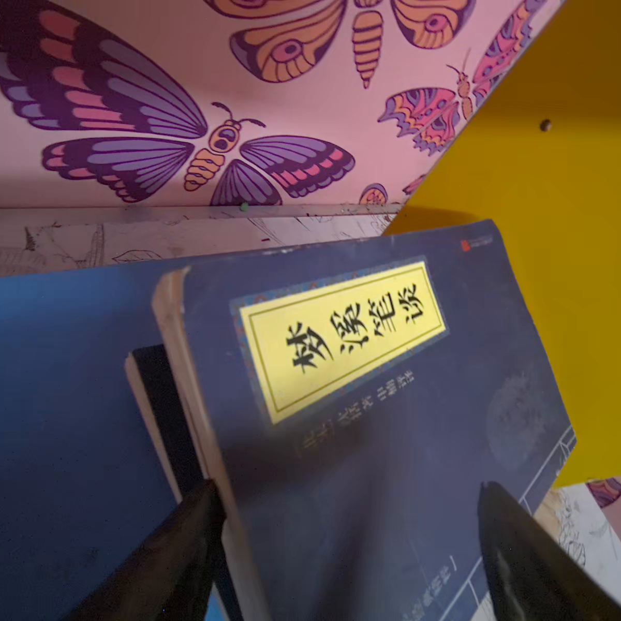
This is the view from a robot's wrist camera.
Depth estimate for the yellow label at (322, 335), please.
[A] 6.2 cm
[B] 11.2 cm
[B] 11.2 cm
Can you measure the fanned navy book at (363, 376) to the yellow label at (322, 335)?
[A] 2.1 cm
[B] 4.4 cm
[A] 2.1 cm
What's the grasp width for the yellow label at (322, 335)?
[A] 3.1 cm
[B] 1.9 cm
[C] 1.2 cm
[A] 3.1 cm
